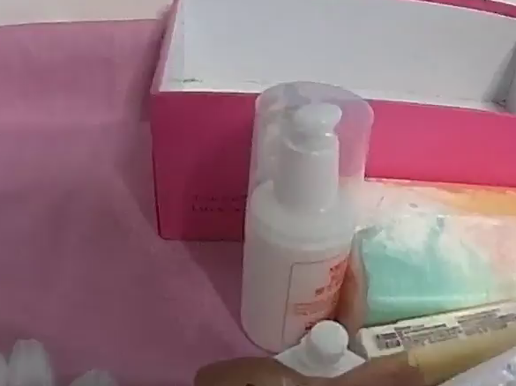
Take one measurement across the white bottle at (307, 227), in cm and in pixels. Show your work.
Real span ≈ 4.2 cm
Opposite edges: (246, 224), (353, 230)
Span in the image = sqrt((353 - 246)^2 + (230 - 224)^2) = 107 px
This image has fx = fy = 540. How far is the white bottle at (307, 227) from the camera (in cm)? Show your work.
Distance from the camera = focal length * real span / span in the image = 540 * 4.2 / 107 = 21.2 cm
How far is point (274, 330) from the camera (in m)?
0.237
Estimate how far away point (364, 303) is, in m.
0.208
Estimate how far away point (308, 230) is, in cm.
20.3
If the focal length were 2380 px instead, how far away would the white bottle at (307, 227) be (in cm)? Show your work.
Distance from the camera = focal length * real span / span in the image = 2380 * 4.2 / 107 = 93.4 cm
